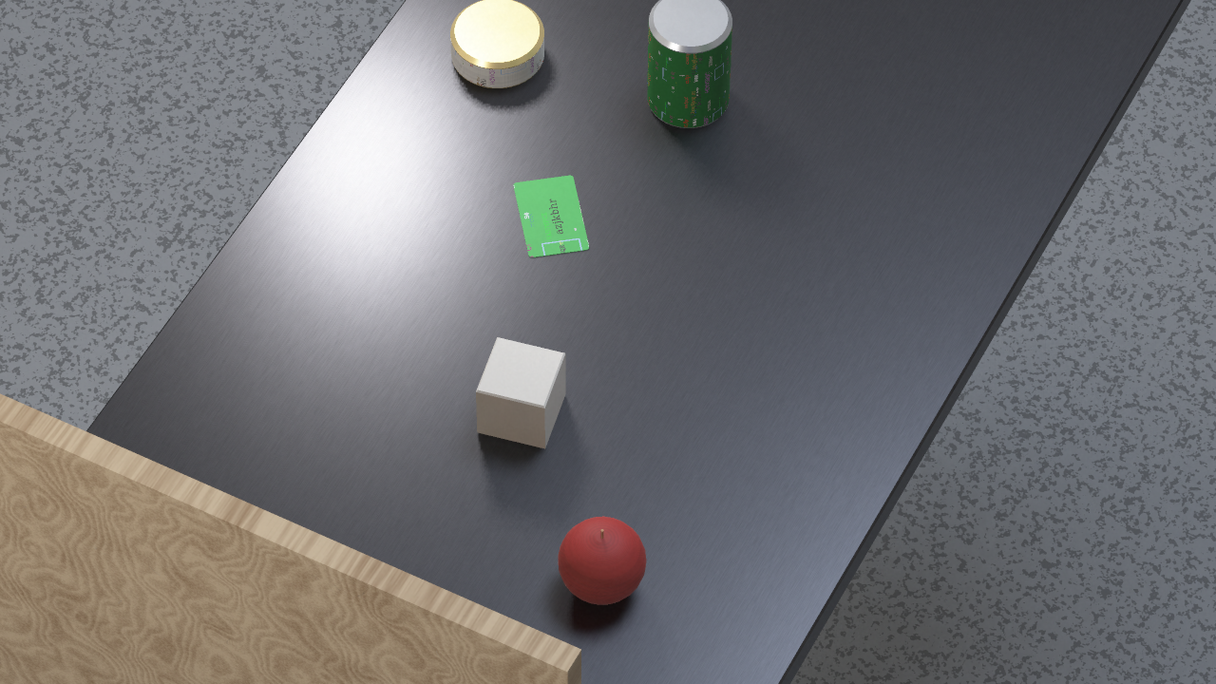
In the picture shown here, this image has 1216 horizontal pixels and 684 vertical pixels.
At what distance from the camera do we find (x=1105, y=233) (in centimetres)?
489.8

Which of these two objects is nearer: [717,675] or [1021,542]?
[717,675]

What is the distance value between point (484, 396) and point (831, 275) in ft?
1.151

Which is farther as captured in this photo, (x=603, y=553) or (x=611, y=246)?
(x=611, y=246)

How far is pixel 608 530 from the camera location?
342.8 cm

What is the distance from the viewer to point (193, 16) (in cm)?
509.6

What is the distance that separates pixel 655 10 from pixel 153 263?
129.7 centimetres

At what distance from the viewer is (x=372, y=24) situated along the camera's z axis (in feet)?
16.698

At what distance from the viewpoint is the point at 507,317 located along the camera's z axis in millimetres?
3644

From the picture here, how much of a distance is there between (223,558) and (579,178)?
3.089 feet

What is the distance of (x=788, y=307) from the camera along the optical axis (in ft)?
11.985

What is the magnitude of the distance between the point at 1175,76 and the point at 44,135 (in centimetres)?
135.1

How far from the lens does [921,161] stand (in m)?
3.754

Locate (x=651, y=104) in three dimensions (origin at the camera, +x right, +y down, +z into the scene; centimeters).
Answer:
(3.9, -21.4, 377.7)

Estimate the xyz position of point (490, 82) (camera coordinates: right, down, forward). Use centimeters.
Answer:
(-10.6, -23.4, 379.2)

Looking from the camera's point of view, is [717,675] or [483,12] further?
[483,12]

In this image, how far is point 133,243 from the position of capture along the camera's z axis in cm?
488.1

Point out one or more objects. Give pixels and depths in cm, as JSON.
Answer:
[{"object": "cube", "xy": [521, 392], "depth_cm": 352.0}]
